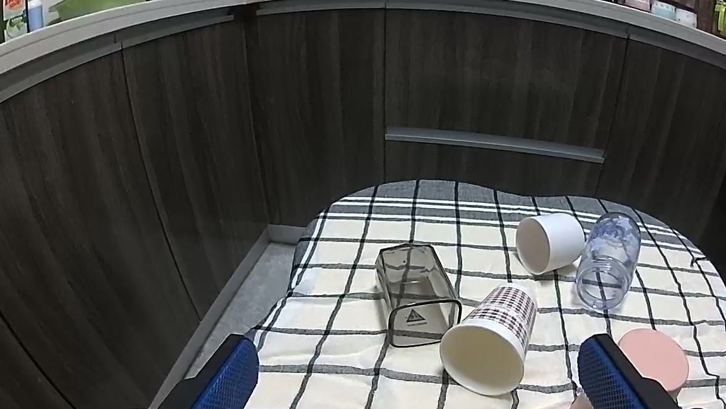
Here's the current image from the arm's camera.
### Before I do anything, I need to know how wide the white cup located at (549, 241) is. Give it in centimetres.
8.6 cm.

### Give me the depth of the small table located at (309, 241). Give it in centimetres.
48.6 cm.

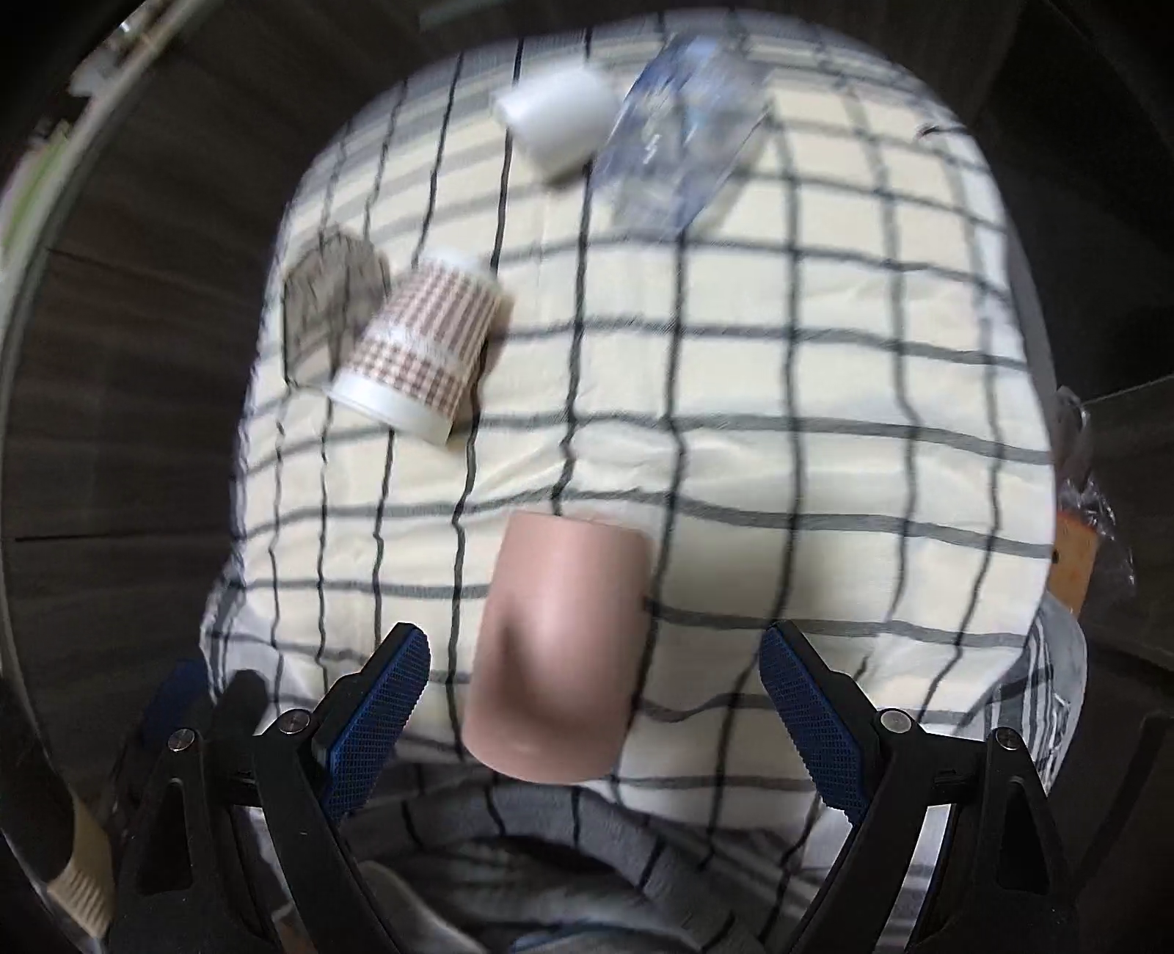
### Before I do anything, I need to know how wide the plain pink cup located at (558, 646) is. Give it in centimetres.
6.7 cm.

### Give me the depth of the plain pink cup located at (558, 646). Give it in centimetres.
15.8 cm.

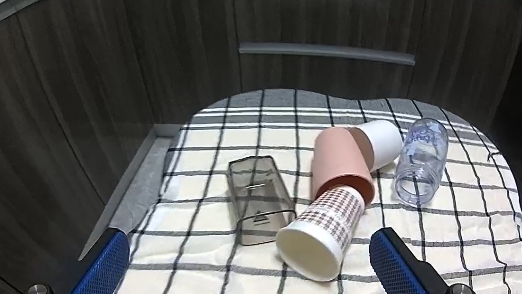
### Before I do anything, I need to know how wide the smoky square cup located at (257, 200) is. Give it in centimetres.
6.7 cm.

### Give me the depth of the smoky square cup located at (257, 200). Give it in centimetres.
32.0 cm.

